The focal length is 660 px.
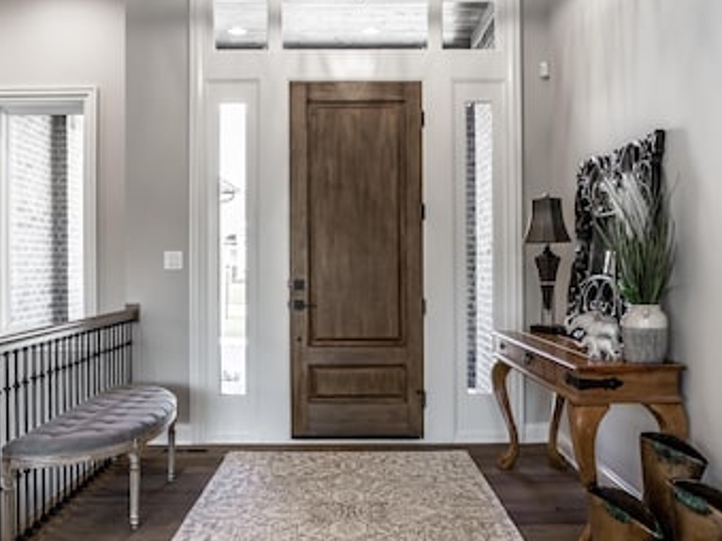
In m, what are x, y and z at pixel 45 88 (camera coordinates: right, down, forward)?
(-2.22, -1.28, 4.63)

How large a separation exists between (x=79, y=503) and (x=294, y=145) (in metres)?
2.34

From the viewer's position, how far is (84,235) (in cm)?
468

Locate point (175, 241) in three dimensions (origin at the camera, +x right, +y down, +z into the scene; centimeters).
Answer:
(-118, -18, 418)

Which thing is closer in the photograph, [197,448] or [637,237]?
[637,237]

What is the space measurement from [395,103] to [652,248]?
2101 millimetres

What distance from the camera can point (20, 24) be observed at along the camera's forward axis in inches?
183

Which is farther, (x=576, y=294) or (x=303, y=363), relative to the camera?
(x=303, y=363)

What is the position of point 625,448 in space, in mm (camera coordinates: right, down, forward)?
(1228, 827, 3112)

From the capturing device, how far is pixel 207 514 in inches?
119

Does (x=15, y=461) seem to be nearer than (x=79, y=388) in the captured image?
Yes

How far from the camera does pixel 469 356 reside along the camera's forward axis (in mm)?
4267

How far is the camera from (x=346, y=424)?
165 inches

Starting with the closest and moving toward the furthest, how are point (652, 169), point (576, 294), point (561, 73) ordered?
point (652, 169) → point (576, 294) → point (561, 73)

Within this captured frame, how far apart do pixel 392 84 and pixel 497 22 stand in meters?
0.80

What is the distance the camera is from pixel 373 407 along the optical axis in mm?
4203

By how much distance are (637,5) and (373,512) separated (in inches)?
99.6

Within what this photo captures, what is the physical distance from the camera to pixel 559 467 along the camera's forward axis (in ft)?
12.1

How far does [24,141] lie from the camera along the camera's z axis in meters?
4.83

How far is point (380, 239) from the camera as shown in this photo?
4196 mm

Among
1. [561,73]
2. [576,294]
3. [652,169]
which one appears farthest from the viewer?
[561,73]

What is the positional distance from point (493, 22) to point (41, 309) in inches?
148

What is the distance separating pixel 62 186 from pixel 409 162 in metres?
2.62
